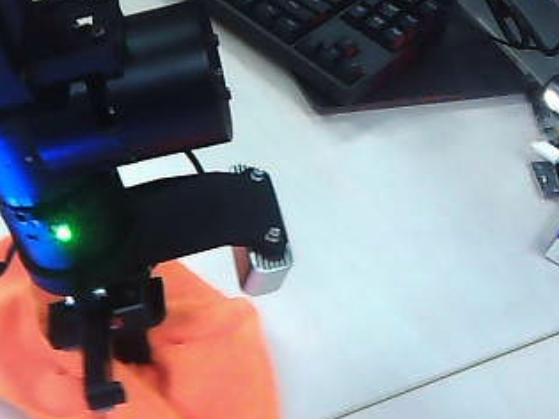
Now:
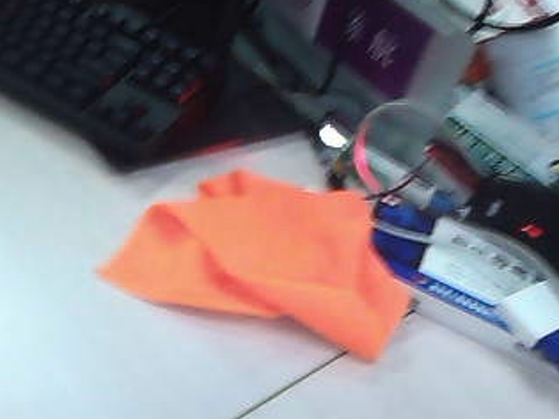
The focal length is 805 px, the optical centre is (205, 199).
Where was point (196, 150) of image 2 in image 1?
[403, 99]
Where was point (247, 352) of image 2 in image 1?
[437, 319]
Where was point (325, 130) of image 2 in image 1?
[551, 94]
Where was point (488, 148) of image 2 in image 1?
out of view
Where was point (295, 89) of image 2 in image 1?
[523, 46]
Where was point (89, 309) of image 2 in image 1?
hidden
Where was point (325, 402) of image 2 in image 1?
[517, 386]
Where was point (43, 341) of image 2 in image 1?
[229, 273]
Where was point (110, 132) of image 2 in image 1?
[318, 70]
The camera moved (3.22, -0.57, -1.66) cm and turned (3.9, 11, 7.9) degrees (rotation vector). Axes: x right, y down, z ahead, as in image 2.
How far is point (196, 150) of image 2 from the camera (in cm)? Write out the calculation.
Match in image 1: (403, 99)
Lens distortion: small
With the camera's turn undone = (403, 99) rotated by (-3.9, -11, -7.9) degrees = (233, 141)
Shift in x = 233 - 196 = 37 px
Pixels from centre = 233 - 205 = 28 px
Depth = (focal length * move right - pixels from centre * move ahead) / shift = (805 * 3.22 - 28 * (-1.66)) / 37 = (2592.1 - (-46.48)) / 37 = 2638.58 / 37 = 71.3 cm
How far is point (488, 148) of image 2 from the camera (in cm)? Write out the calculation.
Match in image 1: out of view, so can't triangulate
Depth: about 70.8 cm
